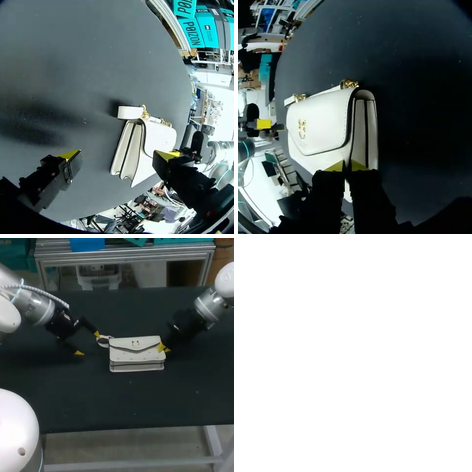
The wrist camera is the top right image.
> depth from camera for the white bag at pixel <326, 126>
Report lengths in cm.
About 11.1 centimetres
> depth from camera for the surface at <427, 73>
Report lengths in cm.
About 8.0 centimetres
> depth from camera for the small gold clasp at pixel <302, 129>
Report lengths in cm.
About 14.3 centimetres
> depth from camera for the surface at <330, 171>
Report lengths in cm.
About 7.8 centimetres
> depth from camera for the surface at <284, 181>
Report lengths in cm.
About 178.8 centimetres
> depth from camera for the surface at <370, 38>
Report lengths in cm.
About 11.3 centimetres
